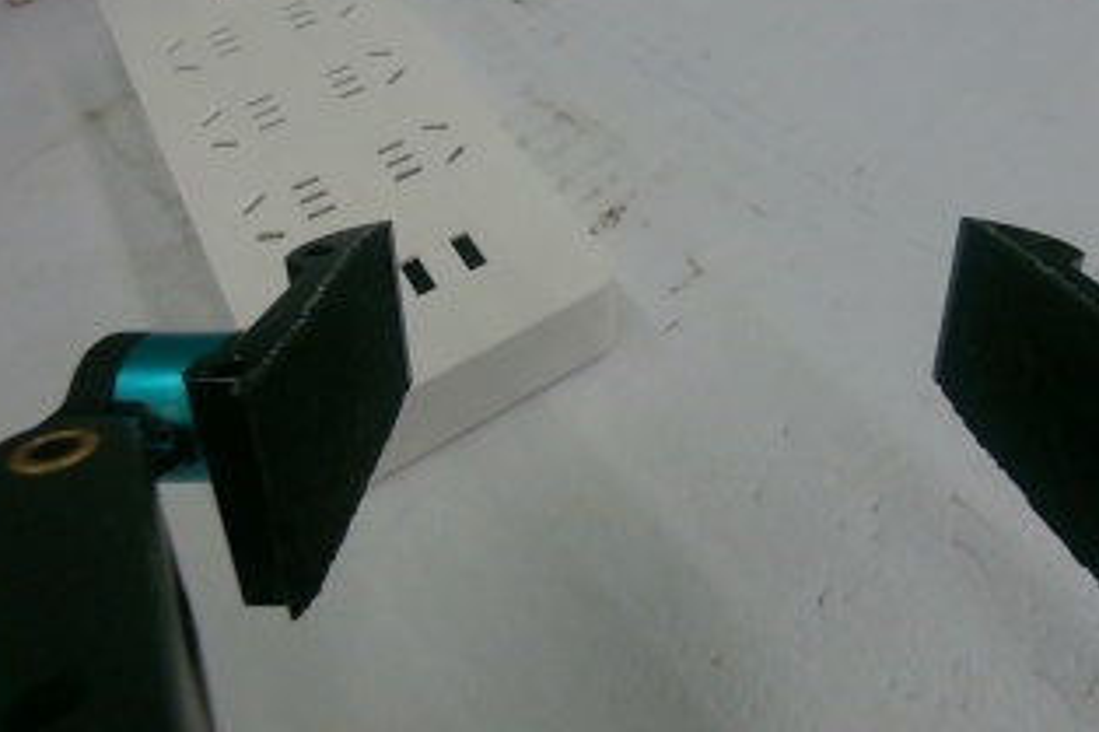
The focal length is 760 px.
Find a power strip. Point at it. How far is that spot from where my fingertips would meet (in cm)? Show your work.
Where the fingertips would meet: pixel (671, 355), depth ≈ 11.2 cm
Power strip: pixel (327, 127), depth ≈ 22.0 cm
Ahead = object depth − fingertip depth = 22.0 − 11.2 = 10.8 cm
Right of the fingertips ≈ -9.1 cm
Down from the fingertips ≈ -6.0 cm
Total distance = √(ahead² + right² + down²) = √(10.8² + (-9.1)² + (-6.0)²) = 15.3 cm
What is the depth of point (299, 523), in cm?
7.9
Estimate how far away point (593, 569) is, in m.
0.174
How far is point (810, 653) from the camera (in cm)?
16.3
